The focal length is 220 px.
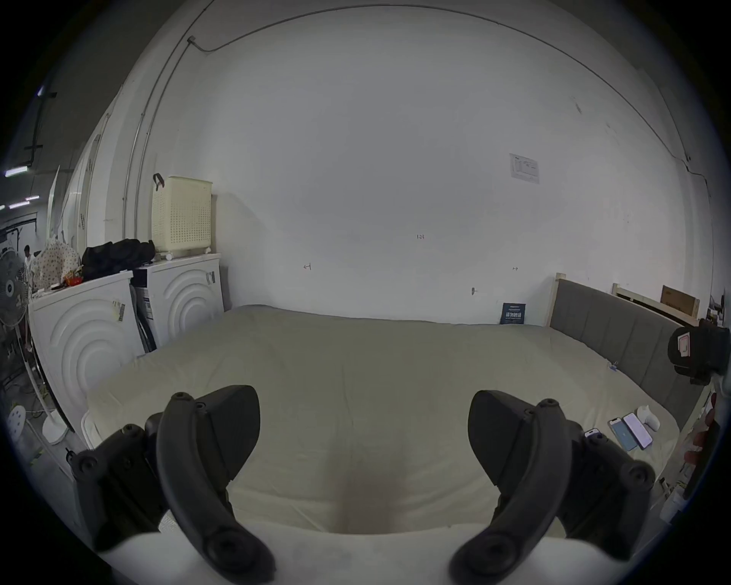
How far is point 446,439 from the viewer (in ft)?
1.30

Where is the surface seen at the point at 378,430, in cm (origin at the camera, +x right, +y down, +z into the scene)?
(2.9, 31.5, 43.4)

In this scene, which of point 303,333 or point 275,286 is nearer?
point 303,333

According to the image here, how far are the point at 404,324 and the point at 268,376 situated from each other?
73.2 centimetres

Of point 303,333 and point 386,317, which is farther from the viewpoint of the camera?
point 386,317

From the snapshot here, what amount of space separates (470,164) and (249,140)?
1.41m

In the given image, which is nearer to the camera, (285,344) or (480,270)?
(285,344)

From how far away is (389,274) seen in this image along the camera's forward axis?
3.903ft

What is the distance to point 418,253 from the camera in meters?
1.15

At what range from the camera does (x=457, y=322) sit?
1.20 meters

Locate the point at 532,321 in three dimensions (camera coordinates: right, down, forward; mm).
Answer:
(1097, 183, 1141)

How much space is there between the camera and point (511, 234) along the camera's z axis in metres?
1.06

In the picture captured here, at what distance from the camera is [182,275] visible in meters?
0.87

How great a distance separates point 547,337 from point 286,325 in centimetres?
137.9

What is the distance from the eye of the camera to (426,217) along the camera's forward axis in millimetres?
1100

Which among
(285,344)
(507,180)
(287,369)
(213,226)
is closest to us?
(287,369)

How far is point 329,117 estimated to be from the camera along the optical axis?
1.00 metres

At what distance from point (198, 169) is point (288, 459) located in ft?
6.28

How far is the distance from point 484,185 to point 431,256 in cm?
54.0

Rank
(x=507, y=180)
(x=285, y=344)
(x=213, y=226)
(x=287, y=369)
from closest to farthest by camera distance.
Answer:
1. (x=287, y=369)
2. (x=285, y=344)
3. (x=507, y=180)
4. (x=213, y=226)

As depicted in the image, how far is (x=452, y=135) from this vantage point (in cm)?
96.3

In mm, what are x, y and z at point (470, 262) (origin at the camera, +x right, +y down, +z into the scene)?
(592, -177, 1128)

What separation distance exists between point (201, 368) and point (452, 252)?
1.28 meters
